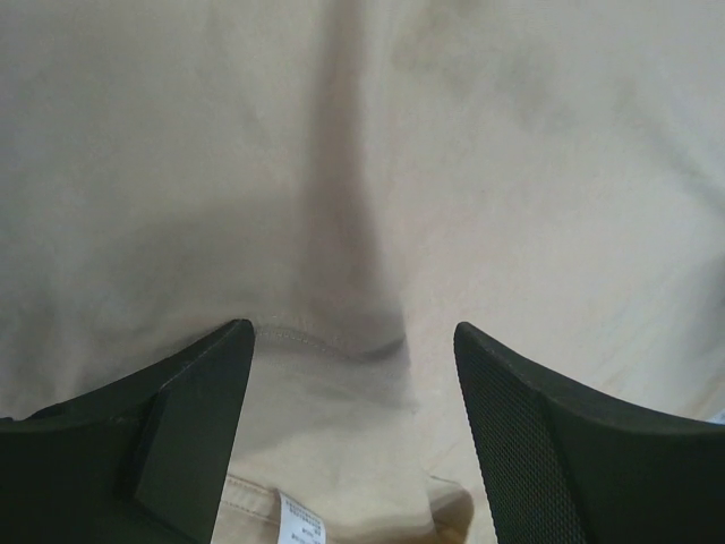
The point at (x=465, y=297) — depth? About 7.5 inches.
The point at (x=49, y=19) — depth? About 3.9 inches.
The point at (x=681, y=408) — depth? About 13.5 inches.
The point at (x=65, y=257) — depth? About 4.7 inches.
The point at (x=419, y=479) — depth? About 9.1 inches.
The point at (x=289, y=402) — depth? About 6.8 inches.
